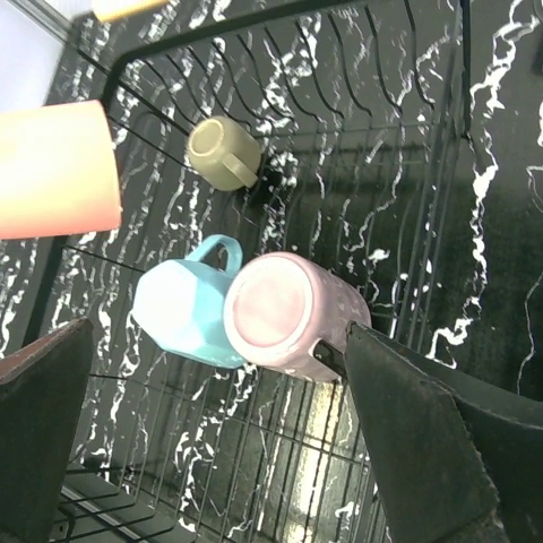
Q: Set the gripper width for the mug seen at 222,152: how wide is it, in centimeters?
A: Just about 8 cm.
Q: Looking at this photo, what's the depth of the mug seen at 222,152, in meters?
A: Close to 0.42 m.
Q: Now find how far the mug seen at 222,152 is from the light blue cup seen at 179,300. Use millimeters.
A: Roughly 168 mm.
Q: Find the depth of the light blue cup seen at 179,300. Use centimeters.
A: 33 cm.
